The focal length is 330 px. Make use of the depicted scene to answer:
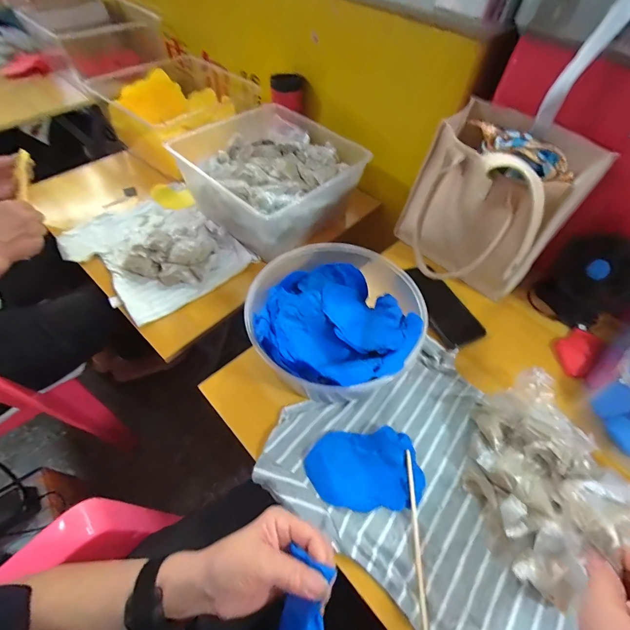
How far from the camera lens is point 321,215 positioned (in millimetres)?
642

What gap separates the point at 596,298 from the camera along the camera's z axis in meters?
0.490

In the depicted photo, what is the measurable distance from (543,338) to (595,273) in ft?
0.388

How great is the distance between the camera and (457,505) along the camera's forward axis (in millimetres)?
381

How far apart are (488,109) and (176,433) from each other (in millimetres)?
1034

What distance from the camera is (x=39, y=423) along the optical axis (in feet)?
3.040

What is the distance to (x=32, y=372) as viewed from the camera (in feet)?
1.977

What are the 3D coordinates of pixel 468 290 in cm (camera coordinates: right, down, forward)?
(26.8, -4.3, 57.1)

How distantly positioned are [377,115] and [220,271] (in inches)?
23.54

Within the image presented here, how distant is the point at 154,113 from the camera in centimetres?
96.9

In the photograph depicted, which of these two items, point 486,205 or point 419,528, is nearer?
point 419,528

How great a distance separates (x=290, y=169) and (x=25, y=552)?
0.720 meters

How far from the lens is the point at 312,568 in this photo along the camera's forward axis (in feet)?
0.943

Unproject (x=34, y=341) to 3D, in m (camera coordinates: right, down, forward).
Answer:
(-0.530, 0.049, 0.617)

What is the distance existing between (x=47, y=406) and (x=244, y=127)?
713 millimetres

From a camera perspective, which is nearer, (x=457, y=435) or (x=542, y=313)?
(x=457, y=435)

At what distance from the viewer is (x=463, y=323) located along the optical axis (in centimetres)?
67.7

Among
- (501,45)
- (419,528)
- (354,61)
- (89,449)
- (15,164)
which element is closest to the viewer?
(419,528)

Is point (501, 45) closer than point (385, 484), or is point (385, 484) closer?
point (385, 484)

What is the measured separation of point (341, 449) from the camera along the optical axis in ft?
1.326

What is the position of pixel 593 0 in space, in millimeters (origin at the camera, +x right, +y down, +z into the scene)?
(334, -377, 392)

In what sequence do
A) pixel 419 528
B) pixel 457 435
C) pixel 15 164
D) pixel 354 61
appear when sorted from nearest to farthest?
pixel 419 528
pixel 457 435
pixel 15 164
pixel 354 61

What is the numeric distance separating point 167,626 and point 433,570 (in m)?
0.264
